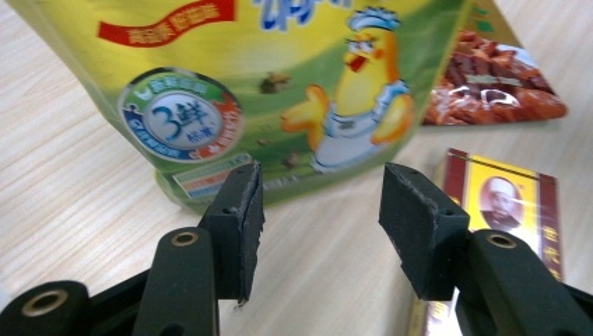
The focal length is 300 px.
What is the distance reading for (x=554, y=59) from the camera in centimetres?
24.2

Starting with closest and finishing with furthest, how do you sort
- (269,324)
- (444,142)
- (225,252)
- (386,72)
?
(225,252) < (386,72) < (269,324) < (444,142)

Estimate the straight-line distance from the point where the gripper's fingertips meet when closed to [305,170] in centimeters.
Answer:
4.7

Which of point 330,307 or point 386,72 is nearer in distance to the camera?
point 386,72

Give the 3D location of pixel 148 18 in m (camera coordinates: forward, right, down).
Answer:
(0.086, -0.042, -0.042)

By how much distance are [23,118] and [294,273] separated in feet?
0.707

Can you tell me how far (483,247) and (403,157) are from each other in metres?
0.140

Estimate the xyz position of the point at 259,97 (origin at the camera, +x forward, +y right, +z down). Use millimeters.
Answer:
(116, -14, -27)

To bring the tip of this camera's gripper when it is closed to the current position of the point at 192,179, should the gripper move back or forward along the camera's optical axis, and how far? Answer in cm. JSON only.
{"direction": "forward", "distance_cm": 2.7}

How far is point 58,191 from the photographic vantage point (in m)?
0.184

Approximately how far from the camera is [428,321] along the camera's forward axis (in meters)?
0.130

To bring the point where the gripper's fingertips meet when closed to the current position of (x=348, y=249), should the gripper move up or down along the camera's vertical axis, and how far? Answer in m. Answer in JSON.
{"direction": "down", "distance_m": 0.038}

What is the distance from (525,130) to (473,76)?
5.1 cm

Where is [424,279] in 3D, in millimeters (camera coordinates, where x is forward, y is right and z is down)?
(75, 32, 28)

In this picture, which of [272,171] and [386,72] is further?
[272,171]

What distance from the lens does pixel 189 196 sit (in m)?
0.151

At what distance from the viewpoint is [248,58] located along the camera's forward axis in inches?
4.05

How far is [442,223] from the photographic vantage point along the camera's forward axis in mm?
69

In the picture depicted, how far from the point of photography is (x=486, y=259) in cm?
6.0

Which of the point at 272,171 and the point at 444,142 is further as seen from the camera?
the point at 444,142

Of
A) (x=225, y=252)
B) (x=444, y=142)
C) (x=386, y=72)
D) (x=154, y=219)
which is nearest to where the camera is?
(x=225, y=252)

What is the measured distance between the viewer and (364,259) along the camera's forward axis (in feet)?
0.545

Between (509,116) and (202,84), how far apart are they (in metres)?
0.205

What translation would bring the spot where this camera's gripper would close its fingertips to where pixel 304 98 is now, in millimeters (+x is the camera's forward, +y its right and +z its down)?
(10, -6, -36)

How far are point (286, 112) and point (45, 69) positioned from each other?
0.732ft

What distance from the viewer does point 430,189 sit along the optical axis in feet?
0.263

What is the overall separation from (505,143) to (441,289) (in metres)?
0.172
